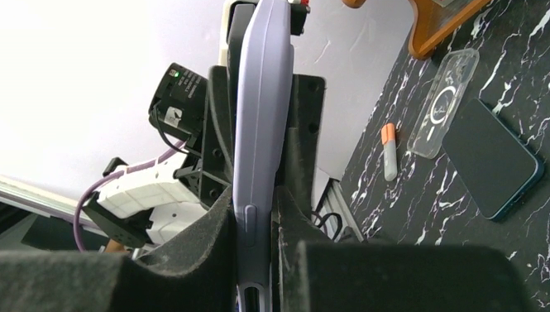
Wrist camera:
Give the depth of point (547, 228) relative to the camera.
Approximately 27.7 cm.
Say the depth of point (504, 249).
Close to 30.9 cm.
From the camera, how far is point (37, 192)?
83.8 cm.
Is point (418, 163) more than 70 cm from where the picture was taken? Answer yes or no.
No.
